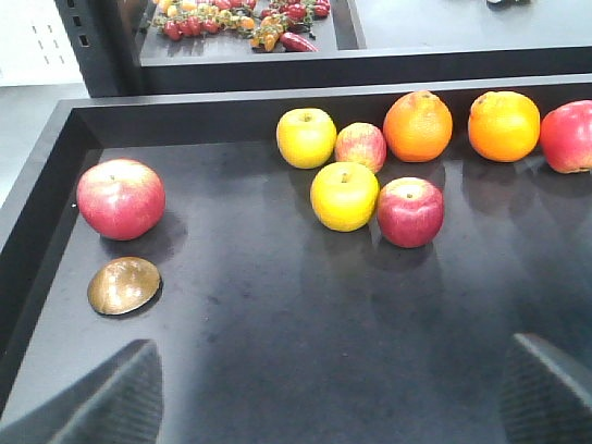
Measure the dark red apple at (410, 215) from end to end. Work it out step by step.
True size ≈ 8.0 cm
Opposite edges: (410, 177), (410, 247)
Size in the image = 247 − 177 = 70 px
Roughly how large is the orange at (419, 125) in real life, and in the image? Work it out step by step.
True size ≈ 9.0 cm
Opposite edges: (393, 152), (443, 102)
Size in the image = √((443 − 393)² + (152 − 102)²) = 71 px
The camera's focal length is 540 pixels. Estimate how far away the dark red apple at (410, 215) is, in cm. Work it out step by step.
Depth = focal length × true size ÷ size in the image = 540 × 8.0 ÷ 70 = 61.7 cm
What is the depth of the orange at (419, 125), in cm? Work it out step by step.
Depth = focal length × true size ÷ size in the image = 540 × 9.0 ÷ 71 = 68.5 cm
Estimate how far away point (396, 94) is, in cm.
75.0
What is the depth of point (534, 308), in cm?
56.8
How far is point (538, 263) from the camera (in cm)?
61.2
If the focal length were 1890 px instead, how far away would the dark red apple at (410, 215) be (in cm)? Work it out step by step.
Depth = focal length × true size ÷ size in the image = 1890 × 8.0 ÷ 70 = 216.0 cm
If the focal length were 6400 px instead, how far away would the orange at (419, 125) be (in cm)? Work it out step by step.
Depth = focal length × true size ÷ size in the image = 6400 × 9.0 ÷ 71 = 811.3 cm
